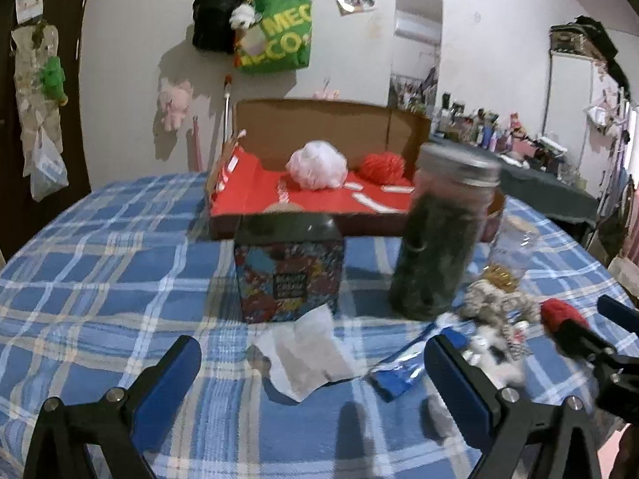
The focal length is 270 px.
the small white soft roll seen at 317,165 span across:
92 mm.
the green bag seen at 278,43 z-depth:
844 mm.
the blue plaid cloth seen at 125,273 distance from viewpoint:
216 mm.
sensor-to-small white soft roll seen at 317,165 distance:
376 mm.
